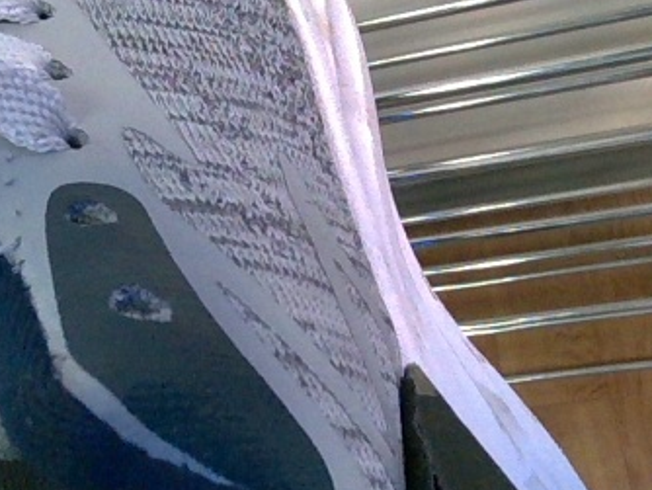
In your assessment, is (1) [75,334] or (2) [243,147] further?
(2) [243,147]

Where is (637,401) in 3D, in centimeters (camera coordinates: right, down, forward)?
(28.1, 14.1, 71.4)

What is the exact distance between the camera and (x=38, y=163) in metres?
0.07

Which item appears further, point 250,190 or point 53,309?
point 250,190

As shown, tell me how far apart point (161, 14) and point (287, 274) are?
0.128ft

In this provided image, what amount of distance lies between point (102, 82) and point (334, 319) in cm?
3.7

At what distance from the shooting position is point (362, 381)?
82 millimetres

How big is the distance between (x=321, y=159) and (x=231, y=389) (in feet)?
0.14

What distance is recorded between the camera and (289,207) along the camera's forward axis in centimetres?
9.0

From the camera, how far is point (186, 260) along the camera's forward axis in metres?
0.07

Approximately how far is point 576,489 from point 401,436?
2.02 inches

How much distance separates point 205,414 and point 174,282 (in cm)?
1.3

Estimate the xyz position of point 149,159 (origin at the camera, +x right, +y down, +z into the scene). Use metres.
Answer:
(-0.019, -0.009, 0.082)

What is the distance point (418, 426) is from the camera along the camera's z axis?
3.17 inches

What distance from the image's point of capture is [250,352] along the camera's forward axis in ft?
0.23

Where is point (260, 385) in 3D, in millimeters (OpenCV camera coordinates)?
(-6, 13, 70)

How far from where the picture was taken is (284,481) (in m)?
0.07

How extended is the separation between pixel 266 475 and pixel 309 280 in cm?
2.5

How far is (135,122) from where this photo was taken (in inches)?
3.30

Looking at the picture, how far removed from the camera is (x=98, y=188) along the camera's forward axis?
0.08 m
